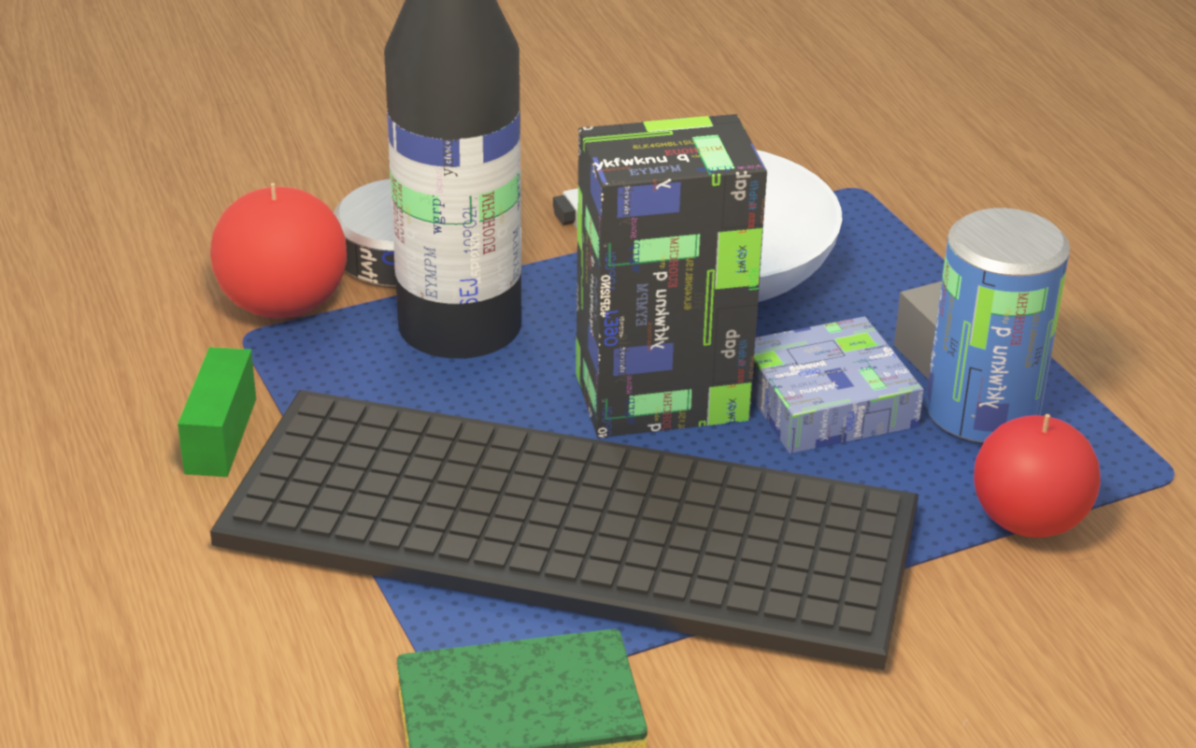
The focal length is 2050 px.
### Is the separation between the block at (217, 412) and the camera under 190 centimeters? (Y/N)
Y

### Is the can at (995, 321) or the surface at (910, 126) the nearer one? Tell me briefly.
The can at (995, 321) is closest.

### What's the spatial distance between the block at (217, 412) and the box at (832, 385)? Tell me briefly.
Somewhere around 34.6 centimeters.

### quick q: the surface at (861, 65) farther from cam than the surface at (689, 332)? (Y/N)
Y

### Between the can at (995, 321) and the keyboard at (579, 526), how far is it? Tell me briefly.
I get 25.4 centimeters.

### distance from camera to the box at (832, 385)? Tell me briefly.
Estimated at 116.5 centimeters.

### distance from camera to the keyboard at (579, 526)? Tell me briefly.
It's about 107.9 centimeters away.

